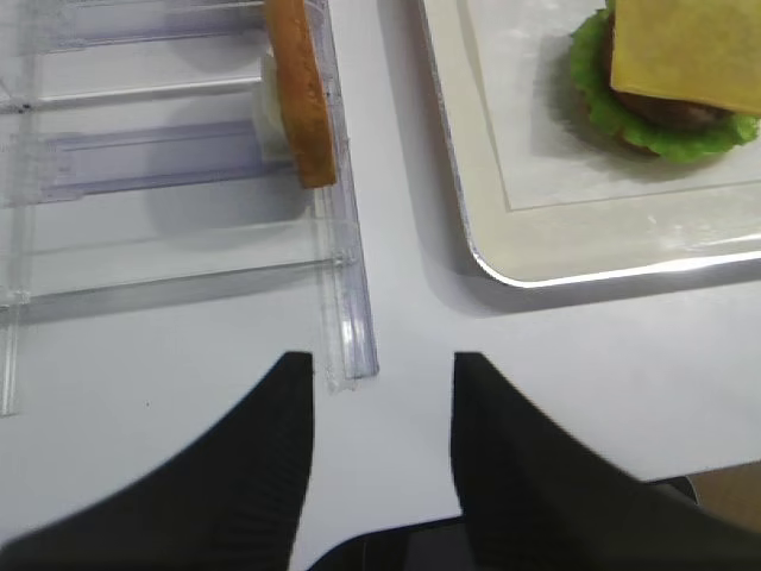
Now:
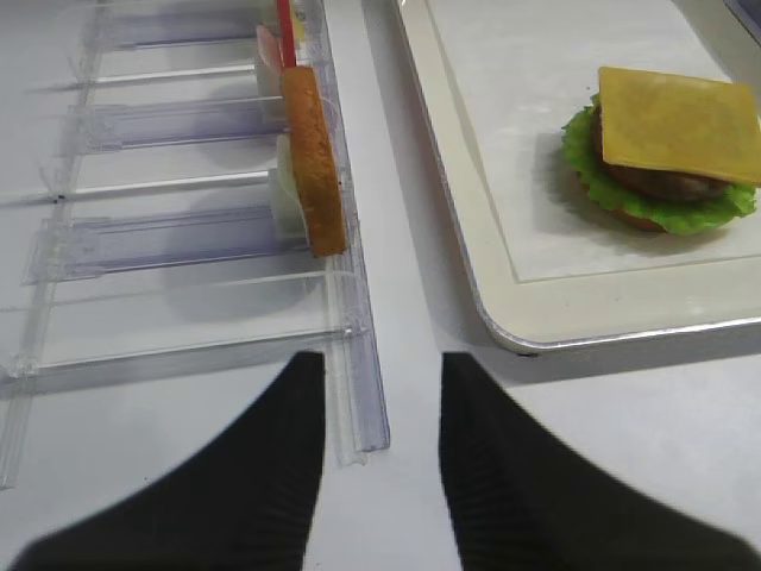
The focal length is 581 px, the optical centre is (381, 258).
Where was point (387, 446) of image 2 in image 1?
[376, 373]
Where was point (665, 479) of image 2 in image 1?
[631, 406]
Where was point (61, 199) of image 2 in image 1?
[26, 108]
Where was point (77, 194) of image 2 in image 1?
[44, 103]
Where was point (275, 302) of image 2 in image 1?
[264, 230]
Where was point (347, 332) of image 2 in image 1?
[337, 263]
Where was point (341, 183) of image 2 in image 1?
[330, 95]
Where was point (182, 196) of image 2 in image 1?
[158, 106]
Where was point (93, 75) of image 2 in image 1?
out of view
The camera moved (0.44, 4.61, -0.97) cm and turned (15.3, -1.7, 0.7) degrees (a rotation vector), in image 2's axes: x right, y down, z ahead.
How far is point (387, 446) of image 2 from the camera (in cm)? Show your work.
In image 1: (376, 373)
Lens distortion: small
Without the rotation = (376, 373) rotated by (-15.3, 1.7, -0.7) degrees = (396, 548)
Shift in y = 548 - 446 = 102 px
Pixels from centre = 548 - 258 = 290 px
Depth = (focal length * move down - pixels from centre * move ahead) / shift = (581 * 4.61 - 290 * (-0.97)) / 102 = (2678.41 - (-281.3)) / 102 = 2959.71 / 102 = 29.0 cm
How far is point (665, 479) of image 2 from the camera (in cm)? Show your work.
In image 1: (631, 406)
Lens distortion: small
Without the rotation = (631, 406) rotated by (-15.3, 1.7, -0.7) degrees = (685, 588)
Shift in y = 588 - 479 = 109 px
Pixels from centre = 588 - 258 = 330 px
Depth = (focal length * move down - pixels from centre * move ahead) / shift = (581 * 4.61 - 330 * (-0.97)) / 109 = (2678.41 - (-320.1)) / 109 = 2998.51 / 109 = 27.5 cm
